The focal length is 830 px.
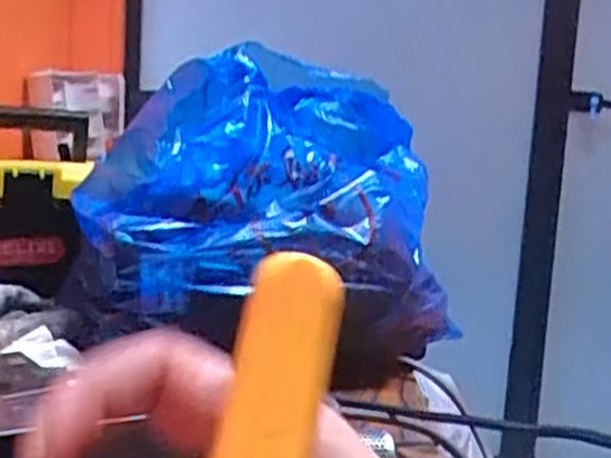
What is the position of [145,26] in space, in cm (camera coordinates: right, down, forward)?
(-28.6, -36.3, 148.8)

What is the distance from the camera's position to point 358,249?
0.59 m

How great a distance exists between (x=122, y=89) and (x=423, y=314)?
0.95 m

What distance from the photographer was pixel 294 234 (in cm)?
57.8

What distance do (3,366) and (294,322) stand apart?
0.35 m

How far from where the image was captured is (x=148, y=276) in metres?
0.57

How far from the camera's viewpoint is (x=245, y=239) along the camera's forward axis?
1.896 feet

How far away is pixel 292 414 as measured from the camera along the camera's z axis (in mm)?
162

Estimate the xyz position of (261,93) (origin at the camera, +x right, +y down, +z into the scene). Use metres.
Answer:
(-0.035, -0.107, 0.654)

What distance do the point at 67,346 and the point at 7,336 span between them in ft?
0.14

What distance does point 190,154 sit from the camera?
0.62 meters

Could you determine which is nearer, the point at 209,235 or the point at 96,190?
the point at 209,235

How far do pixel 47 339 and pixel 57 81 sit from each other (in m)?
0.89

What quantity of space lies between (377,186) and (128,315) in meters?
0.21

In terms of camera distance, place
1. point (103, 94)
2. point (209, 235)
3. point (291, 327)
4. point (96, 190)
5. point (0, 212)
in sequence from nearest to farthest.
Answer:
point (291, 327) → point (209, 235) → point (96, 190) → point (0, 212) → point (103, 94)

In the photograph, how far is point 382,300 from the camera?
606mm

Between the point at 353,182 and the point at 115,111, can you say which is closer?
the point at 353,182

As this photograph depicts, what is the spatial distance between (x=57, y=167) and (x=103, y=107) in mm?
671

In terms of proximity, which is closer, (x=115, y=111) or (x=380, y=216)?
(x=380, y=216)

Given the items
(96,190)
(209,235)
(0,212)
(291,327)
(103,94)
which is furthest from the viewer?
(103,94)

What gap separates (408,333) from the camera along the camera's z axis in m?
0.63

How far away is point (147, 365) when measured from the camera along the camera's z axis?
176 mm

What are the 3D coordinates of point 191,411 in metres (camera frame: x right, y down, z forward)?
(-0.024, 0.038, 0.175)
